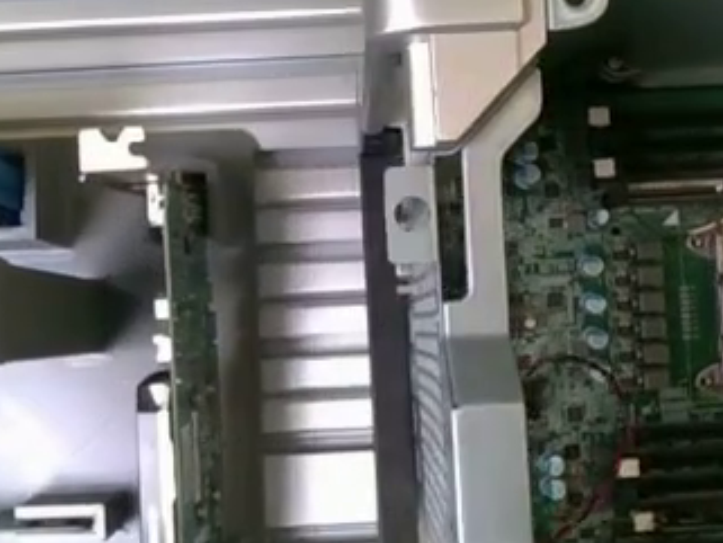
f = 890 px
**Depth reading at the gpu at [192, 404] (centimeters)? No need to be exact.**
About 31 centimetres

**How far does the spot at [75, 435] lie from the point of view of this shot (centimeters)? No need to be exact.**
About 37 centimetres

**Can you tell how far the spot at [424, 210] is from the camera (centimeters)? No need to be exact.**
About 22 centimetres

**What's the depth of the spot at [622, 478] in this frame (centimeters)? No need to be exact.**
About 34 centimetres

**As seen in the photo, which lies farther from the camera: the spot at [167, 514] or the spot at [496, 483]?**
The spot at [167, 514]

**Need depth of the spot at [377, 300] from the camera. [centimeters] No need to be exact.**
About 36 centimetres

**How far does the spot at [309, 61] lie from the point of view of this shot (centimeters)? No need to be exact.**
About 38 centimetres

